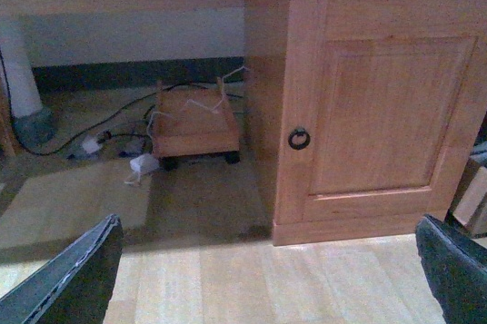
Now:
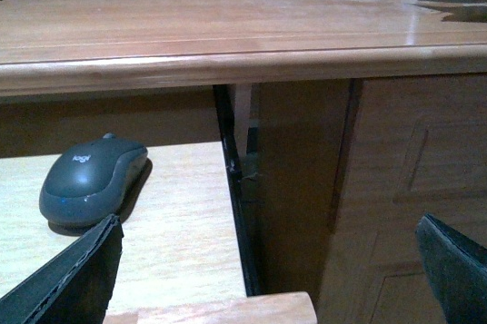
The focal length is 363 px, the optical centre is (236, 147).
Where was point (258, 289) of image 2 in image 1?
moved
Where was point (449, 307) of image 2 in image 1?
on the gripper
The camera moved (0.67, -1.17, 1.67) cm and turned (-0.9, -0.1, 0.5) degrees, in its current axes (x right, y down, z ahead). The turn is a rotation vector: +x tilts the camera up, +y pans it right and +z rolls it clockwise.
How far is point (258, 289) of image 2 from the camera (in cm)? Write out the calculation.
In image 1: it moved, so can't triangulate
Depth: about 19.2 cm
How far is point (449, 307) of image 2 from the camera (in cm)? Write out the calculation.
In image 1: it moves with the camera, so can't triangulate
Depth: about 8.8 cm
